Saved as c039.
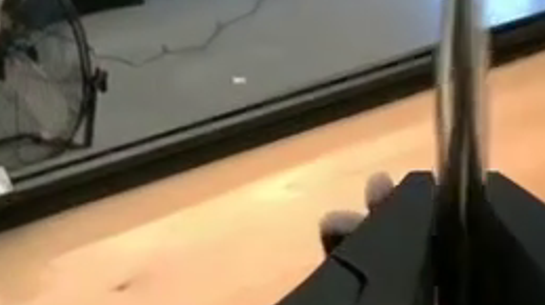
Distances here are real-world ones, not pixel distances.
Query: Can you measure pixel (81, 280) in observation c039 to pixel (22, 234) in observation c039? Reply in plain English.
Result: Going straight from pixel (81, 280) in observation c039 to pixel (22, 234) in observation c039 covers 2.0 inches.
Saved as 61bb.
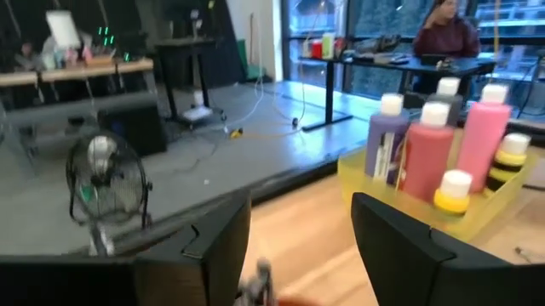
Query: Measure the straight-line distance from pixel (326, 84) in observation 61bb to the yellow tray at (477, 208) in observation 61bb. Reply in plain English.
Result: The direct distance between pixel (326, 84) in observation 61bb and the yellow tray at (477, 208) in observation 61bb works out to 110.5 inches.
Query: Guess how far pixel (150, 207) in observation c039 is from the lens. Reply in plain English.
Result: As far as I can tell, pixel (150, 207) in observation c039 is 14.1 inches from the camera.
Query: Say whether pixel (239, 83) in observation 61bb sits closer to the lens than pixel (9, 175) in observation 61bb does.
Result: No.
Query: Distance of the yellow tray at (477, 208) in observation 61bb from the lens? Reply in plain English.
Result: The camera is separated from the yellow tray at (477, 208) in observation 61bb by 12.4 inches.
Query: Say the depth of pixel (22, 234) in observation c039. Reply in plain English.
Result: The range from the camera to pixel (22, 234) in observation c039 is 14.0 inches.
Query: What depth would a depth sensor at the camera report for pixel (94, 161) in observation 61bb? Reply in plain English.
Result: The estimated depth of pixel (94, 161) in observation 61bb from the camera is 61.9 inches.
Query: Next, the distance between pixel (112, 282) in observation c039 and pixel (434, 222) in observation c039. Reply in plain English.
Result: distance from pixel (112, 282) in observation c039 to pixel (434, 222) in observation c039 is roughly 10.0 inches
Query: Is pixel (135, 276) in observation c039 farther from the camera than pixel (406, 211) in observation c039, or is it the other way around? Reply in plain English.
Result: Between pixel (135, 276) in observation c039 and pixel (406, 211) in observation c039, the more distant from the lens is pixel (135, 276) in observation c039.
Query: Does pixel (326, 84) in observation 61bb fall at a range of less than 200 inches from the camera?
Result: Yes.
